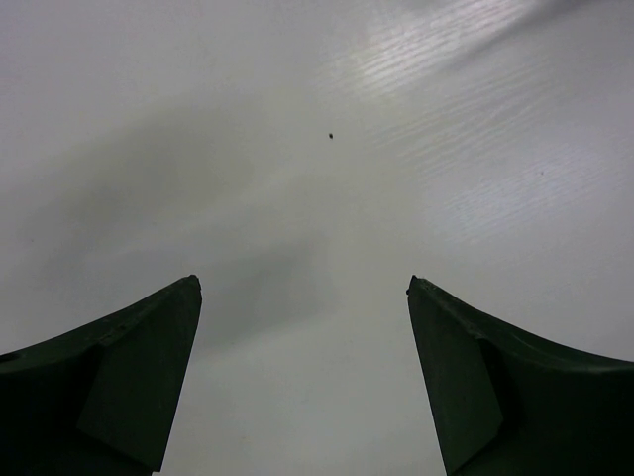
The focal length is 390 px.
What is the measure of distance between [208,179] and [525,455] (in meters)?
0.209

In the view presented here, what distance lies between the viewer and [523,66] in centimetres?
22.7

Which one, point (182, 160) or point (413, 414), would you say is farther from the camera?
point (413, 414)

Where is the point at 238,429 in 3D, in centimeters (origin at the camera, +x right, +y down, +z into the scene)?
(-6.4, 14.7, 29.7)

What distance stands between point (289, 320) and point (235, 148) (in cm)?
12.1

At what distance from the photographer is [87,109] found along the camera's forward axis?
217 millimetres

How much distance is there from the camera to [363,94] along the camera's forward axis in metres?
0.225

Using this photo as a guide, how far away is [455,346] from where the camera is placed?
0.326 feet

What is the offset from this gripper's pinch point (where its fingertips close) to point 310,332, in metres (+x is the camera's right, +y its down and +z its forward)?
(0.000, 0.048, 0.125)

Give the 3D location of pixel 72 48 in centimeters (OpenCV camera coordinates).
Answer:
(-13.3, -10.2, 20.7)

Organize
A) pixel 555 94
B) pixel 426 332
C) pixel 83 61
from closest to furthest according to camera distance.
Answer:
pixel 426 332
pixel 83 61
pixel 555 94

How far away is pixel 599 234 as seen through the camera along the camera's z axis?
266mm

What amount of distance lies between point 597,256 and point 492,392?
0.252 m

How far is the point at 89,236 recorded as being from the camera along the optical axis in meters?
0.240

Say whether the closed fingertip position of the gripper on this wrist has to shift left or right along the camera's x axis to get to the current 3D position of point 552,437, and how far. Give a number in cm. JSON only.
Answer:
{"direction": "right", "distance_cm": 4.3}

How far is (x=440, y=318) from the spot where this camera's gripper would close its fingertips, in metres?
0.056

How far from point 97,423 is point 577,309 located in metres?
0.312

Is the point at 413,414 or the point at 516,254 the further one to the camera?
the point at 413,414

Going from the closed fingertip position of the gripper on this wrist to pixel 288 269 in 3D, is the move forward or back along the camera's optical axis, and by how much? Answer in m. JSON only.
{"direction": "forward", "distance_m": 0.108}

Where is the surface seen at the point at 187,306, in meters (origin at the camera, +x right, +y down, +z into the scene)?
(-0.047, 0.024, 0.136)

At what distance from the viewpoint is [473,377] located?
88 mm

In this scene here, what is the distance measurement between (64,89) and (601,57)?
310 millimetres

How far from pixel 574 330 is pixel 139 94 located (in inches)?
13.28

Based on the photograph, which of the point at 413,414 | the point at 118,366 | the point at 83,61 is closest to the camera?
the point at 118,366

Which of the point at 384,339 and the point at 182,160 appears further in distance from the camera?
the point at 384,339

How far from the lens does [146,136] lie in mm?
224

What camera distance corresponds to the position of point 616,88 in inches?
9.25
